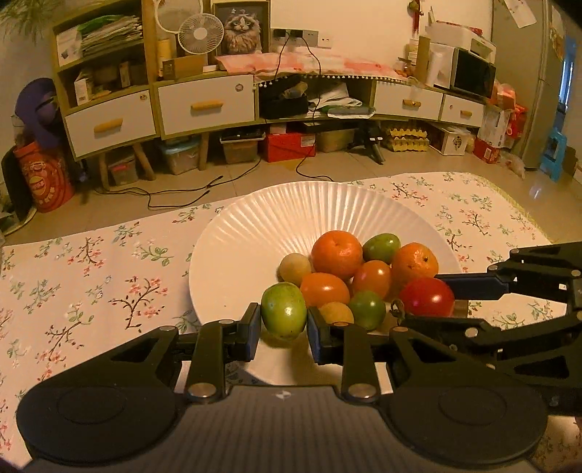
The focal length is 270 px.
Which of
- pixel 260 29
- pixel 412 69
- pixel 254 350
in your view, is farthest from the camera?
pixel 412 69

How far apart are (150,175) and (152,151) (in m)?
0.105

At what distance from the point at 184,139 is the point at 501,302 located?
110.4 cm

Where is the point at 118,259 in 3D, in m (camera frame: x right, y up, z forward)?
(-0.164, -0.010, 0.236)

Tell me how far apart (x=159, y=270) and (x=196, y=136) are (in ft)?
3.021

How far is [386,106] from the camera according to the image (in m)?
1.063

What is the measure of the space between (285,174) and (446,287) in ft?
3.112

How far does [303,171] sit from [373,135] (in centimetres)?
40.1

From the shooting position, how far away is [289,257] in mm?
209

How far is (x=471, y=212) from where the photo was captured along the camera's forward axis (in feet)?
1.003

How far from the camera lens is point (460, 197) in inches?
13.13

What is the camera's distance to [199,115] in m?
0.887

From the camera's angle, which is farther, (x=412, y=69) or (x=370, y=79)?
(x=412, y=69)

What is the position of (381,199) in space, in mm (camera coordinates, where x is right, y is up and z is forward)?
(97, 49, 252)

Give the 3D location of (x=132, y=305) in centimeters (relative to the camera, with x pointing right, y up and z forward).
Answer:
(-12.6, -4.7, 19.9)

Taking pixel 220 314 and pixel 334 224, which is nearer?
pixel 220 314

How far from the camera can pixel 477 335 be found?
3.80 inches

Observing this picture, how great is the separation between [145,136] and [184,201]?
0.311m

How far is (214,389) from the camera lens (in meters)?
0.061

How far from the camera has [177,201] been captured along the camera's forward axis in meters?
0.903

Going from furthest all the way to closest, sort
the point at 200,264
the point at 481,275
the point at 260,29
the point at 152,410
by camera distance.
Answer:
the point at 260,29 → the point at 200,264 → the point at 481,275 → the point at 152,410

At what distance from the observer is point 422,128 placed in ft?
4.179

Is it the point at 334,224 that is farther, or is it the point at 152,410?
the point at 334,224
